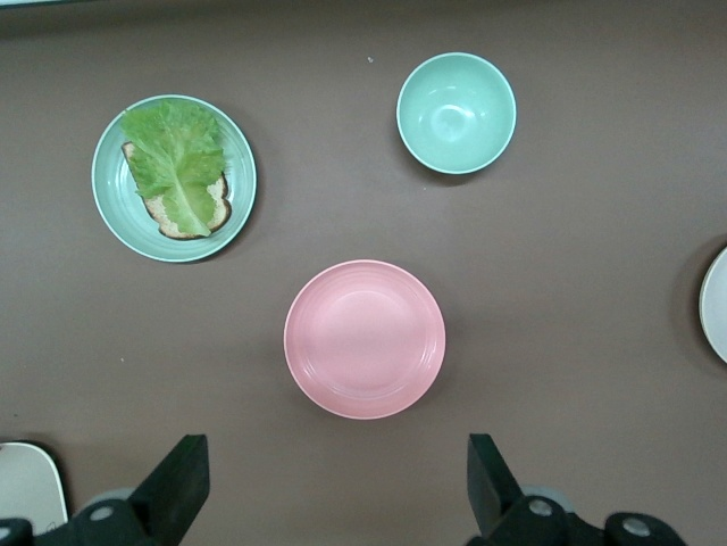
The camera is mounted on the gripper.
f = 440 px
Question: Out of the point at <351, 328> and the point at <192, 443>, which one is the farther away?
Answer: The point at <351, 328>

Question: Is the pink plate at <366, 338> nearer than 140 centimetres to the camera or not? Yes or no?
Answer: Yes

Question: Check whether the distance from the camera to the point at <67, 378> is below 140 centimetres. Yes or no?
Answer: Yes

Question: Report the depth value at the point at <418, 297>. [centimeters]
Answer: Roughly 54.3 centimetres

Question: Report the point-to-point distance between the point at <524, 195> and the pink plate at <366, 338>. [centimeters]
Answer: Roughly 26.6 centimetres

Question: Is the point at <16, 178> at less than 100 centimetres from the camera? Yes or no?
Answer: Yes

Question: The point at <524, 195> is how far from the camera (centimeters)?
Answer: Roughly 54.6 centimetres

